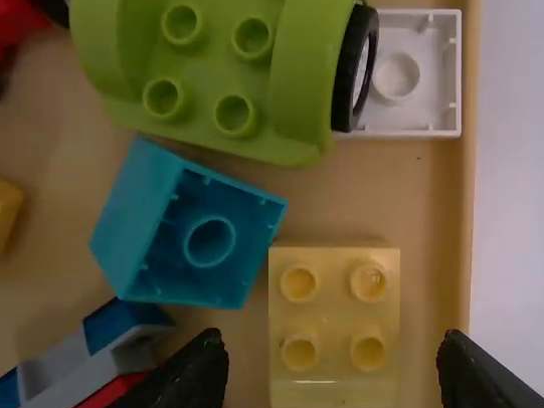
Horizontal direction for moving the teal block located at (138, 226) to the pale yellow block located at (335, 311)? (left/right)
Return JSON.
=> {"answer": "right"}
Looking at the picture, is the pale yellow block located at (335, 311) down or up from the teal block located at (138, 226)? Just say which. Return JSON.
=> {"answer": "down"}
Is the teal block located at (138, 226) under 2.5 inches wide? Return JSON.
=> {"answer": true}
